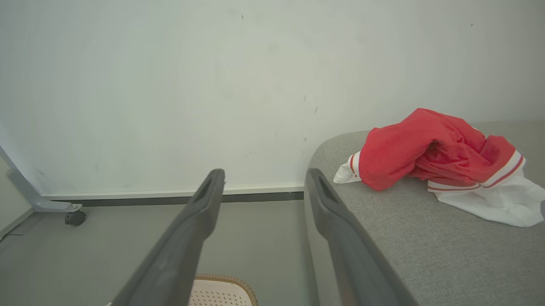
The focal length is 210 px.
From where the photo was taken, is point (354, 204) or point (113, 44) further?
point (113, 44)

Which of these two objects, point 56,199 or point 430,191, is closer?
point 430,191

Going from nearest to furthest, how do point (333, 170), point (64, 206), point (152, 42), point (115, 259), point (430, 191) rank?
1. point (430, 191)
2. point (333, 170)
3. point (152, 42)
4. point (115, 259)
5. point (64, 206)

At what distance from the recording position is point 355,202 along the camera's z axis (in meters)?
0.317

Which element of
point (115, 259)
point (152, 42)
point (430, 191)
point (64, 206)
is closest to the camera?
point (430, 191)

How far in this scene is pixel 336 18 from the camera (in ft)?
1.570

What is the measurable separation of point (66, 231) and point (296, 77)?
0.992 meters

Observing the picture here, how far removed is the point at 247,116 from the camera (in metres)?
0.623

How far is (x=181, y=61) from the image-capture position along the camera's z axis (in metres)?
0.549

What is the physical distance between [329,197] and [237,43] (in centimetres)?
55.2

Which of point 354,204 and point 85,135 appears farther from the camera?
point 85,135

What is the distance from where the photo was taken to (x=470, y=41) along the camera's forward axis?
48.0 centimetres

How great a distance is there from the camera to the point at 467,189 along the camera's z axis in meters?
0.238

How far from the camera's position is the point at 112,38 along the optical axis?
1.711ft

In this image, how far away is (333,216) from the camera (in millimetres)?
82

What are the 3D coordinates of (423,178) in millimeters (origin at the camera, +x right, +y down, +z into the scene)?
(199, 12, 274)

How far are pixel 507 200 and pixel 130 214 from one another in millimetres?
1017

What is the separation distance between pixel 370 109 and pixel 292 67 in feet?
0.820

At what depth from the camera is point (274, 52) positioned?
0.527 meters

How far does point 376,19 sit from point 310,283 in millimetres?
668

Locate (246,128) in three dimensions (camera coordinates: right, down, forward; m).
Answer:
(-0.085, -0.125, 0.644)

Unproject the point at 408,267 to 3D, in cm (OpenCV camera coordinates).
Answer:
(14.3, 10.6, 21.9)

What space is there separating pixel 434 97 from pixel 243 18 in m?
0.544
